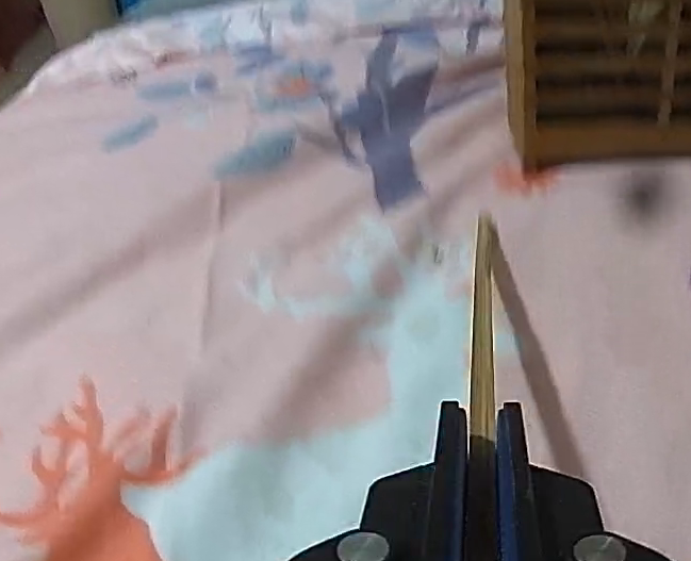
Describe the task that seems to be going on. The gripper is holding a thin wooden stick, perhaps to put it in the slatted holder.
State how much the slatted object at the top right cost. The photo can't show what the slatted object cost, so I can't tell.
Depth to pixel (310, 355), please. around 22.7 cm
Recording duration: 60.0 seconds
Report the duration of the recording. The recording lasts 60.0 seconds.
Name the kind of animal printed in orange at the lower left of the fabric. an antlered deer
